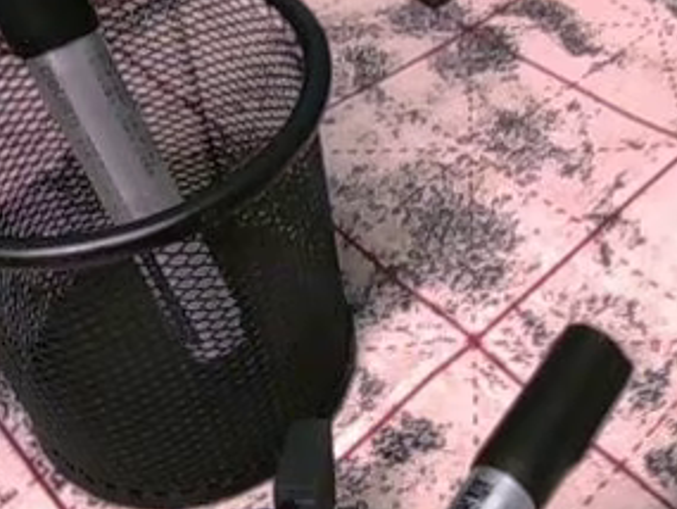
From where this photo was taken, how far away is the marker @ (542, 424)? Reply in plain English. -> The marker @ (542, 424) appears at a camera distance of 22.2 centimeters.
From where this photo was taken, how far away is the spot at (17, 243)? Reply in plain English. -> The spot at (17, 243) appears at a camera distance of 16.4 centimeters.
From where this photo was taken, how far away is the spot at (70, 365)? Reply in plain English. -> The spot at (70, 365) appears at a camera distance of 19.6 centimeters.
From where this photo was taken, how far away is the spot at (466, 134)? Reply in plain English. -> The spot at (466, 134) appears at a camera distance of 30.9 centimeters.
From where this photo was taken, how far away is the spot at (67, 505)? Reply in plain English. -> The spot at (67, 505) appears at a camera distance of 24.2 centimeters.
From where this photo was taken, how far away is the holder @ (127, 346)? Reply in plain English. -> The holder @ (127, 346) appears at a camera distance of 19.1 centimeters.
